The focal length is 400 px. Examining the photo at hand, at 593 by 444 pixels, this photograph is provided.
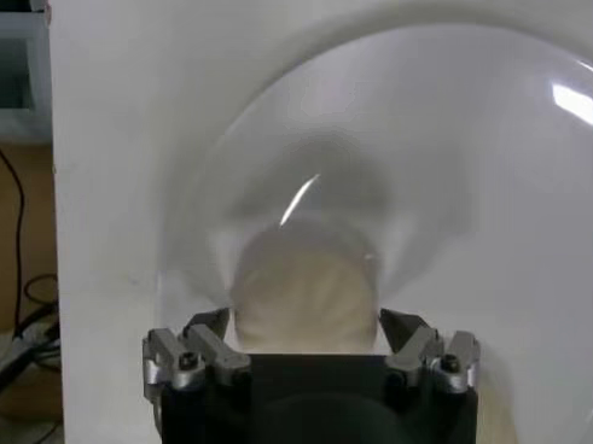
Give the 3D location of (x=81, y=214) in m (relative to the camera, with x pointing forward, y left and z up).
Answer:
(0.236, 0.131, 0.005)

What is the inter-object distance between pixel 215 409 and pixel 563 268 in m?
0.225

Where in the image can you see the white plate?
(573, 110)

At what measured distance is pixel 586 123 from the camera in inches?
8.88

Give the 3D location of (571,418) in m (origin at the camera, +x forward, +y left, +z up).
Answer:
(0.255, -0.176, -0.126)

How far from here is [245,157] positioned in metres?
0.220

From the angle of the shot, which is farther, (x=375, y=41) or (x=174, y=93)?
(x=174, y=93)

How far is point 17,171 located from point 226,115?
840mm

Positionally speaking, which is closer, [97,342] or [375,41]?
[375,41]

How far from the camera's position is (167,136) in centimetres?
23.4

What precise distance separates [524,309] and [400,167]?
0.119m

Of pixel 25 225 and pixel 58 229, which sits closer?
pixel 58 229

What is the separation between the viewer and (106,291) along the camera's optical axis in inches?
9.47

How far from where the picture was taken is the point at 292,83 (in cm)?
21.3

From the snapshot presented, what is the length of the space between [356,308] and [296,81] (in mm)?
132

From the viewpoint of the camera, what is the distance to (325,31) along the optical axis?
0.232 m

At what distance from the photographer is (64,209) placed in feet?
0.771

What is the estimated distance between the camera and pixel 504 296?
24.7 cm
